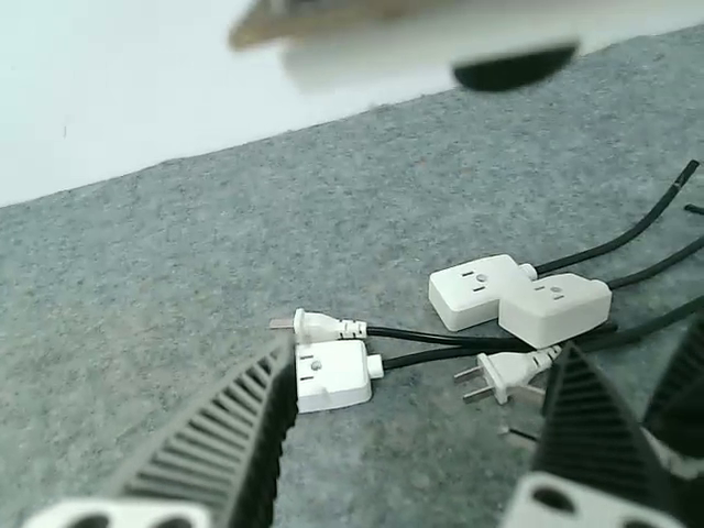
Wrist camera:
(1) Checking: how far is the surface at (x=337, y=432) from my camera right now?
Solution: The depth is 0.240m.
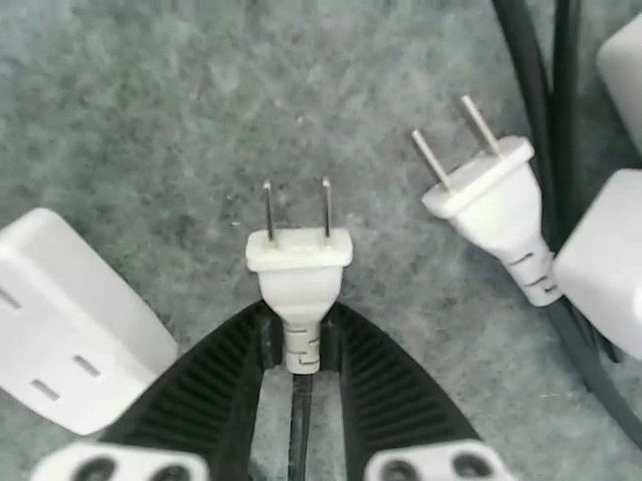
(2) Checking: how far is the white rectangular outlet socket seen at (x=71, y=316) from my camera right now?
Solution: The depth is 0.097m.
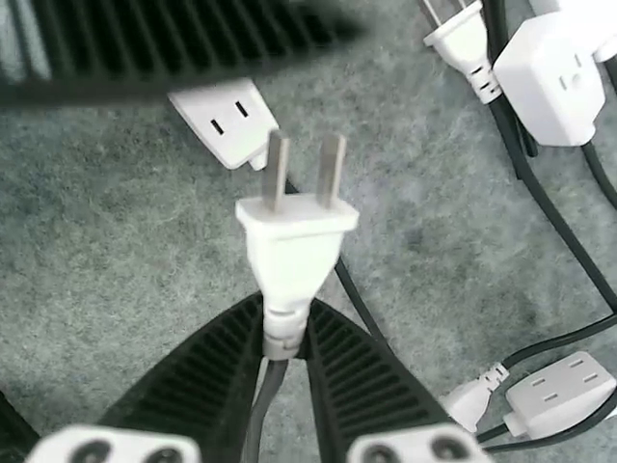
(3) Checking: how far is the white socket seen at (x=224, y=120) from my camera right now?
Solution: The depth is 0.167m.
